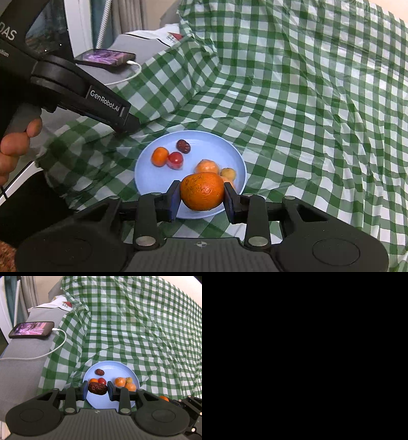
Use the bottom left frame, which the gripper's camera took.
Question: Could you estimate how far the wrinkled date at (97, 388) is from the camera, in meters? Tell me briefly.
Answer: Looking through the camera, the wrinkled date at (97, 388) is about 0.135 m away.

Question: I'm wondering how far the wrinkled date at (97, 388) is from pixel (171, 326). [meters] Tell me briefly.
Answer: The 3D distance between pixel (171, 326) and the wrinkled date at (97, 388) comes to 0.744 m.

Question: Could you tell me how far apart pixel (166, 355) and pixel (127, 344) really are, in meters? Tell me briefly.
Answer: The estimated distance from pixel (127, 344) to pixel (166, 355) is 0.255 m.

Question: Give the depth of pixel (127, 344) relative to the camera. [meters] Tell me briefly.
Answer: From the lens, pixel (127, 344) is about 0.465 m away.

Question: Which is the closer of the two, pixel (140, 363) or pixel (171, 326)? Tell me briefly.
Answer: Of pixel (140, 363) and pixel (171, 326), the camera is closer to pixel (140, 363).

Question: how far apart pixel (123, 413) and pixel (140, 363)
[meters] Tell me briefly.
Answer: The real-world distance between pixel (123, 413) and pixel (140, 363) is approximately 0.384 m.

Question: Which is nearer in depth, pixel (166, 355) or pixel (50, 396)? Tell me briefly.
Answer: Weighing pixel (166, 355) against pixel (50, 396) for camera distance, the nearer is pixel (50, 396).

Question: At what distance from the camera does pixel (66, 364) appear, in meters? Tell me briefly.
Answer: The z-distance from the camera to pixel (66, 364) is 0.271 m.

